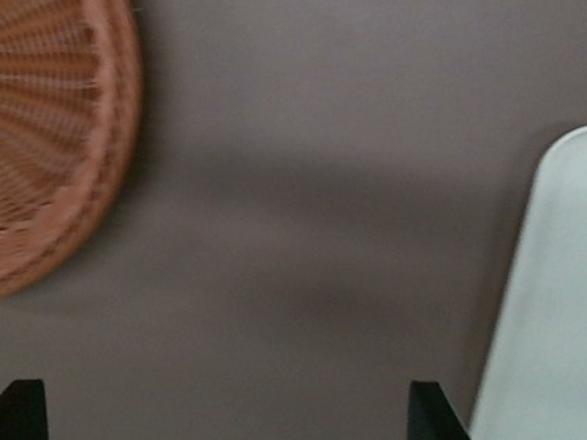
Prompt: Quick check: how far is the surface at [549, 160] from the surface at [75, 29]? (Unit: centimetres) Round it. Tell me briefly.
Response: distance from the surface at [549, 160] to the surface at [75, 29] is roughly 30 cm

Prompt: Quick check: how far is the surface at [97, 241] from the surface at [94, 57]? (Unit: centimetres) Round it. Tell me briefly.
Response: distance from the surface at [97, 241] to the surface at [94, 57] is roughly 12 cm

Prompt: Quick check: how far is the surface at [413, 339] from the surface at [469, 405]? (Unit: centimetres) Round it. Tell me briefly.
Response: distance from the surface at [413, 339] to the surface at [469, 405] is roughly 6 cm

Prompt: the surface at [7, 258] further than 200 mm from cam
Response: Yes.

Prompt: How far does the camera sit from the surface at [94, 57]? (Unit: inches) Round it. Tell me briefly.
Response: The surface at [94, 57] is at a depth of 15 in.

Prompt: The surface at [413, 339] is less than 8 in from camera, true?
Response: No.

